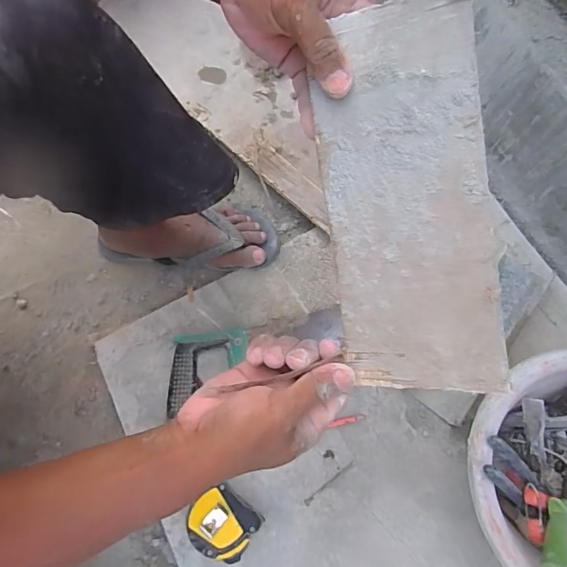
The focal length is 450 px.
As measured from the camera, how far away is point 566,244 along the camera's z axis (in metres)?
0.61

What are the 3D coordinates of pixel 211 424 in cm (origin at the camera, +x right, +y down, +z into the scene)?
(-4.6, 8.8, 29.2)

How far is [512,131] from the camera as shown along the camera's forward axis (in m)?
0.59

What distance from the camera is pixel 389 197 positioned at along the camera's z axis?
10.99 inches

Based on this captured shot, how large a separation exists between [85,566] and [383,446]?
38.3 cm

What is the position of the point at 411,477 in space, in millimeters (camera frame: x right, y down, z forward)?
(156, 234, 575)

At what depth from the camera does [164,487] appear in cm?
28.3

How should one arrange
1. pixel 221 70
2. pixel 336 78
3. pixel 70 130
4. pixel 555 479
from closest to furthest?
pixel 336 78, pixel 70 130, pixel 555 479, pixel 221 70

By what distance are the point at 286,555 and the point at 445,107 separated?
51.0 centimetres

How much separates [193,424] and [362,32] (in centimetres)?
26.9

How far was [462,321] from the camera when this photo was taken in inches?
11.03

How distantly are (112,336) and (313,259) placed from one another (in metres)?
0.30

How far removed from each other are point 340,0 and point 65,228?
1.759 feet

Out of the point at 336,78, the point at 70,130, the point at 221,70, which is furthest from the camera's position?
the point at 221,70

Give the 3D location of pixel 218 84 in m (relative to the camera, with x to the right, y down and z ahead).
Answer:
(-0.107, -0.328, 0.715)

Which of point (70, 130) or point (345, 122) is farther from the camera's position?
point (70, 130)

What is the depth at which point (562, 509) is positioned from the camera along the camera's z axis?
45.0 cm

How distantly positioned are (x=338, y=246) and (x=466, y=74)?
0.12 m

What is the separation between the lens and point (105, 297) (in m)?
0.63

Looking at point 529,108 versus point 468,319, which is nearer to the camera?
point 468,319

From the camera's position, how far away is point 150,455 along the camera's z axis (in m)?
0.30

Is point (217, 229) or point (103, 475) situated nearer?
point (103, 475)

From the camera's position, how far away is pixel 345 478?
572 millimetres
